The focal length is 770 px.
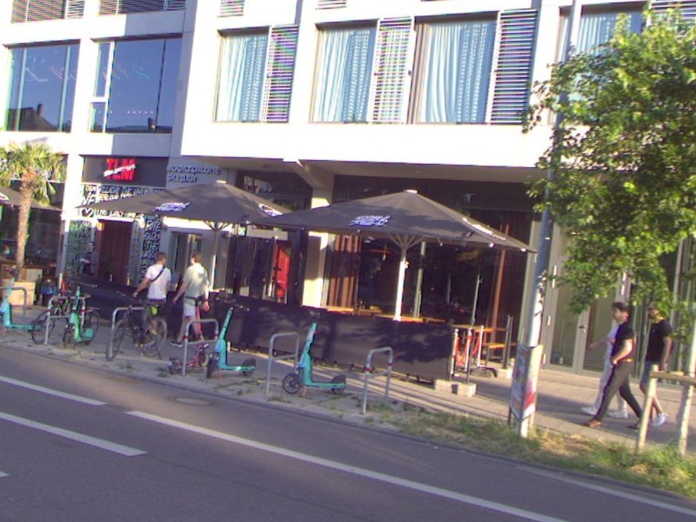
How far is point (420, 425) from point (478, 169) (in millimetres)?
8687

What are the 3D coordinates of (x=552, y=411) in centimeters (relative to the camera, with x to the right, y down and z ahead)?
(318, 231, 1266)

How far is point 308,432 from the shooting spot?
8981mm

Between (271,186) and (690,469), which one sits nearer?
(690,469)

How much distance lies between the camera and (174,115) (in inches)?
915

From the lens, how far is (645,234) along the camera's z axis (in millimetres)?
9327

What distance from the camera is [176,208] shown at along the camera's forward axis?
676 inches

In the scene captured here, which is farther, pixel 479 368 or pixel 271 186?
pixel 271 186

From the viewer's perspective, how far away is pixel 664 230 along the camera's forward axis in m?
9.25

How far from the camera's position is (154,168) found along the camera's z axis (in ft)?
78.0

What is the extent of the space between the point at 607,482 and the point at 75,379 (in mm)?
6845

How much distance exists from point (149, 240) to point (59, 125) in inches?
220

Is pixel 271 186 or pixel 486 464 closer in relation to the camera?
pixel 486 464

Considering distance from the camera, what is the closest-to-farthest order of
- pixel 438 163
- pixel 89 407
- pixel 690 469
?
pixel 89 407 < pixel 690 469 < pixel 438 163

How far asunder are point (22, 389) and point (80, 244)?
740 inches

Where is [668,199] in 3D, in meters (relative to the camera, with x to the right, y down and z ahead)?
(3.54, -0.65, 9.22)

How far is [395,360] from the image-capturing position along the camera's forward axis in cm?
1125

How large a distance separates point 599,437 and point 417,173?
9399 mm

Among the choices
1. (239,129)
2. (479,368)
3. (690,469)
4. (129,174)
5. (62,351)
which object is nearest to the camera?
(690,469)

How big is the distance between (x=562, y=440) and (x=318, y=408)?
3.22 m

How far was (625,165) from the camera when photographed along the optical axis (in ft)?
31.8

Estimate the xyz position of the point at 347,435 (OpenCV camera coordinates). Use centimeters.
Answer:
(-3, 203, 936)

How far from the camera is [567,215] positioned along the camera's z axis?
9.80 metres
